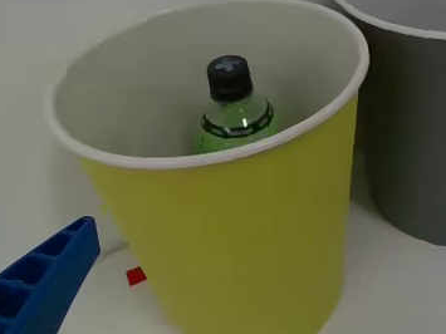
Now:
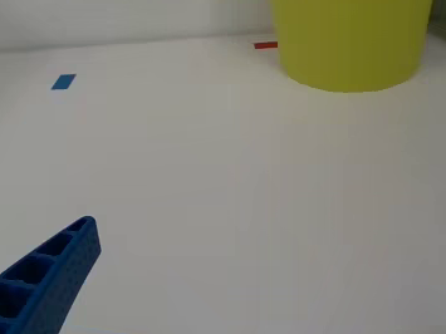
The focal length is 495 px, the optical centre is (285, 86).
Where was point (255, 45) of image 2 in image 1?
[128, 276]
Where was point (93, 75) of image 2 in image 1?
out of view
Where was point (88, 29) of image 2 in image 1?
out of view
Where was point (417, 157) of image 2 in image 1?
out of view
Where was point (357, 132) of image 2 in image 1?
out of view
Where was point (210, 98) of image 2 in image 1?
out of view
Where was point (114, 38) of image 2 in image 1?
out of view
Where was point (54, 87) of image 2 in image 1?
out of view
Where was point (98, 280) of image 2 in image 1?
out of view
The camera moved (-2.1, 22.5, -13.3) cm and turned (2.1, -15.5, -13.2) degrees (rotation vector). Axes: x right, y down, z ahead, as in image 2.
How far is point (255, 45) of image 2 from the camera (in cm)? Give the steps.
Match in image 1: (128, 276)
Lens distortion: small
With the camera's turn undone = (128, 276) rotated by (-2.1, 15.5, 13.2) degrees = (226, 261)
Shift in y = 261 - 45 = 216 px
Pixels from centre = 261 - 86 = 175 px
Depth = (focal length × move down - pixels from centre × move ahead) / shift = (495 × 22.5 - 175 × (-13.3)) / 216 = (11137.5 - (-2327.5)) / 216 = 13465 / 216 = 62.3 cm
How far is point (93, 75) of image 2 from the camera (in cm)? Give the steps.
Match in image 1: out of view, so can't triangulate
Estimated depth ≈ 56.2 cm
